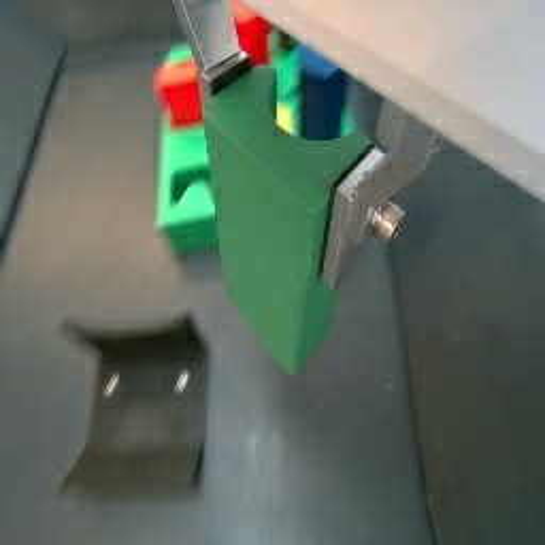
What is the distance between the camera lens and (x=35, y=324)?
1.284 feet

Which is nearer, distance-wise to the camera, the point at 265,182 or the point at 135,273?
the point at 265,182

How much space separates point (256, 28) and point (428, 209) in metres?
0.226

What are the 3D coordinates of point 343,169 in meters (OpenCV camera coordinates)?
(0.027, -0.027, 0.116)

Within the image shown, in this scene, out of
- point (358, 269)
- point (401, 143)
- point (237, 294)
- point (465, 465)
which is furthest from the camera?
point (358, 269)

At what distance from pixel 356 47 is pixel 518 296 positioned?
10.53 inches

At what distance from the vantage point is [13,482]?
330 mm

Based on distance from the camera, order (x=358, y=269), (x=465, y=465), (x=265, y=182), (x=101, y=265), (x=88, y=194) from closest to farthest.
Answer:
(x=265, y=182) < (x=465, y=465) < (x=358, y=269) < (x=101, y=265) < (x=88, y=194)

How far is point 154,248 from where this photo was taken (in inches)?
16.38

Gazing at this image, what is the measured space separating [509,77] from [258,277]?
11.9 centimetres

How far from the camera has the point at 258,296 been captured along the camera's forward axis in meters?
0.175

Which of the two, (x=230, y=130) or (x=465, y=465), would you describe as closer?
(x=230, y=130)

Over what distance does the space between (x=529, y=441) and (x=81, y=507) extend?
38.4 centimetres

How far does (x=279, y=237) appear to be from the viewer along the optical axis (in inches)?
5.18

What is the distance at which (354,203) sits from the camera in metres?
0.106

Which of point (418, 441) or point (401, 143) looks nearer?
point (401, 143)

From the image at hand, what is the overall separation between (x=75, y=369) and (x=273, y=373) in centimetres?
22.1

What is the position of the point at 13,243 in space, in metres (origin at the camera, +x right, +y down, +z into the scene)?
(-0.335, -0.029, 0.437)

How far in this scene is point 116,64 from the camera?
556mm

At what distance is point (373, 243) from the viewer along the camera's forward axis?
1.284ft

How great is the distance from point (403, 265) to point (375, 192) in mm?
280

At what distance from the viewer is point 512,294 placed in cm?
26.8

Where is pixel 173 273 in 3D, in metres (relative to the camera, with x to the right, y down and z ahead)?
(-0.112, 0.001, 0.401)
